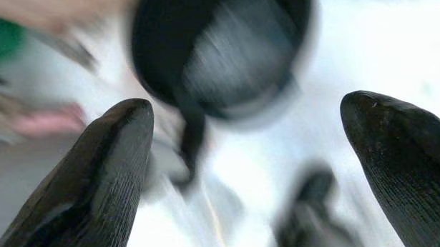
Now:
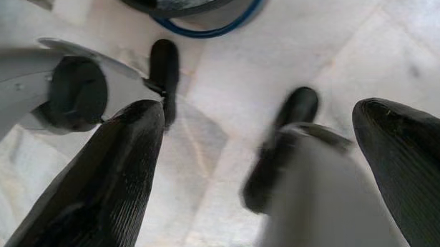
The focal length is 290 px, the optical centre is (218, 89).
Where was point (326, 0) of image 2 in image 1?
hidden
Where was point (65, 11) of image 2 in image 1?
[107, 74]
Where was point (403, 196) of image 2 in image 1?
on the gripper
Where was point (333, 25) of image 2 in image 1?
hidden
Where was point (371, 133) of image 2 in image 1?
on the gripper
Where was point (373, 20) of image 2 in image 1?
hidden
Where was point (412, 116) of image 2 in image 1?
on the gripper
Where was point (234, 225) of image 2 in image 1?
out of view
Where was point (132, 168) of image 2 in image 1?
on the gripper
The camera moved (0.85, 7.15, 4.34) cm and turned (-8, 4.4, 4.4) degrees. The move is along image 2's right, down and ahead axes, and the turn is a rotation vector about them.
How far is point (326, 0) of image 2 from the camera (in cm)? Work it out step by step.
Same point in image 1: hidden, so can't triangulate
Estimated depth ≈ 56.4 cm
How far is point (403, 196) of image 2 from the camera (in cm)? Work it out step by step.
Same point in image 1: it moves with the camera, so can't triangulate
Estimated depth ≈ 7.5 cm
